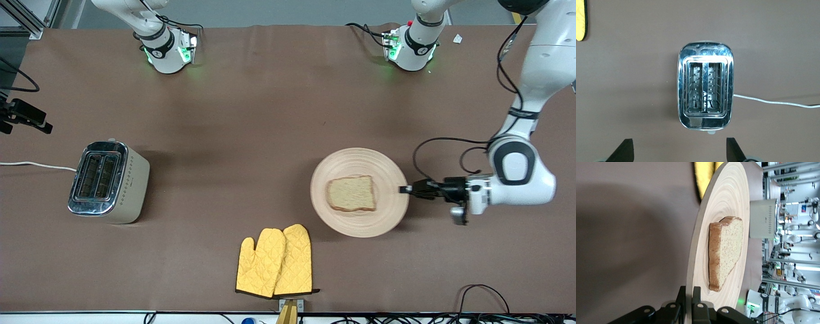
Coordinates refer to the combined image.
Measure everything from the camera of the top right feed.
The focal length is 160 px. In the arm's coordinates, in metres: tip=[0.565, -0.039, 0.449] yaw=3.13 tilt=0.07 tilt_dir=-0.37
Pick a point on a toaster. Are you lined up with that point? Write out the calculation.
Toaster: at (705, 91)
Spot straight below the gripper: (692, 92)
Gap right in the image ≈ 0.038 m
Gap up in the image ≈ 0.013 m
Image right, in the arm's axes = (cos(yaw), sin(yaw)) = (cos(3.13), sin(3.13)) = (-1.000, 0.012)
Image up, in the arm's axes = (-sin(yaw), cos(yaw)) = (-0.012, -1.000)
Move = gap right × image right + gap up × image up = 0.038 × (-1.000, 0.012) + 0.013 × (-0.012, -1.000) = (-0.038, -0.013) m
New position = tip + move = (0.565, -0.039) + (-0.038, -0.013) = (0.527, -0.052) m
Distance to move = √((-0.038)² + (-0.013)²) = 0.040 m
Lined up (within 0.02 m)? 0.040 ≥ 0.02, so no
